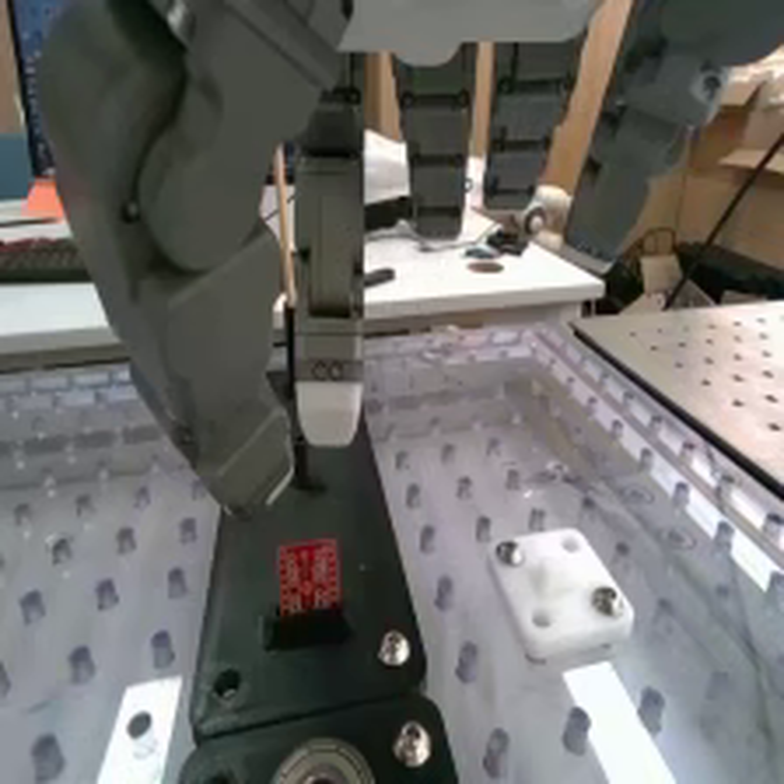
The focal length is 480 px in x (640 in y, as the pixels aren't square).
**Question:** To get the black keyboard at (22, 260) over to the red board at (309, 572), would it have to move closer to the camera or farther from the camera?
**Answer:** Closer.

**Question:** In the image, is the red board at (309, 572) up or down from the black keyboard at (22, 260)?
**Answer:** Down.

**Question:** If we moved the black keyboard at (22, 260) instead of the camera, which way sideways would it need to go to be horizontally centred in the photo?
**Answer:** Right.

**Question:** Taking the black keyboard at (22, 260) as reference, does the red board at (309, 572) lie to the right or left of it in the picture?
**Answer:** Right.

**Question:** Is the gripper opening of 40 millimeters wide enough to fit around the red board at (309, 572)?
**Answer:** Yes.

